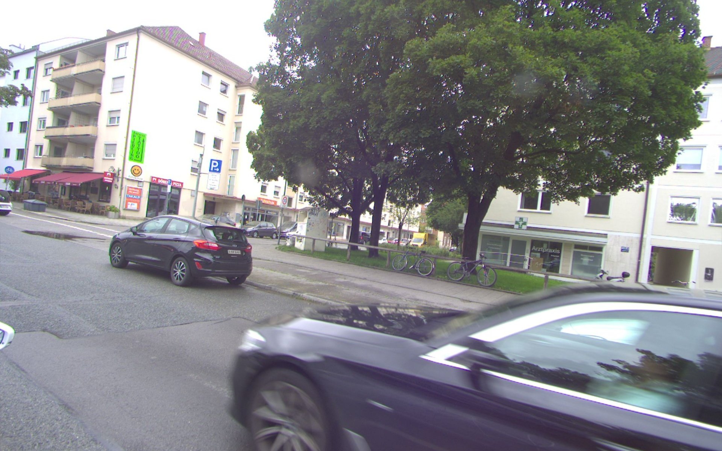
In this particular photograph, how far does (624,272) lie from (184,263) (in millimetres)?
24721

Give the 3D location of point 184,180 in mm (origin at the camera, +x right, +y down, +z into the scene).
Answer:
(-16526, -4903, 34443)

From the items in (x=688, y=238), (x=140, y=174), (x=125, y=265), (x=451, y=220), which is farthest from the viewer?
(x=451, y=220)

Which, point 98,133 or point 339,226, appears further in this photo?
point 339,226

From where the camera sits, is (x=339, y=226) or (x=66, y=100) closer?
(x=66, y=100)

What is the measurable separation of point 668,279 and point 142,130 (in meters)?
41.6

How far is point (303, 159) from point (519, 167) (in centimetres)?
935

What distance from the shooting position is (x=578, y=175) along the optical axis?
1633 cm

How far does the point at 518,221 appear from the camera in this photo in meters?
25.7

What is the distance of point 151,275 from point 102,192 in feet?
96.3

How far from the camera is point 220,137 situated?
37333mm

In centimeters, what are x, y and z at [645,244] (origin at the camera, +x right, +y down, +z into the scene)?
(1728, 50, 2262)

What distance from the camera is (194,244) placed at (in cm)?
771

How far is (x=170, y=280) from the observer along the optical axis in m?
8.39

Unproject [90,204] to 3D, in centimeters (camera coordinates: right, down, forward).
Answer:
(-2165, -240, 2949)

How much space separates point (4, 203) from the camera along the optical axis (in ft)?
65.9

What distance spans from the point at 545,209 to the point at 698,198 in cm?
903

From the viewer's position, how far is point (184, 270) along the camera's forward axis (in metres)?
7.87

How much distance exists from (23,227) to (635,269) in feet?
106

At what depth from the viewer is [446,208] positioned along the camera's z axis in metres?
49.0

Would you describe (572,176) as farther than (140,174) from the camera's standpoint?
No

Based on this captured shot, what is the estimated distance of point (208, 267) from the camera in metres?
7.78

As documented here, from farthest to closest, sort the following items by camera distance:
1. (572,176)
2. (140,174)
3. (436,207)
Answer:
(436,207) > (140,174) > (572,176)
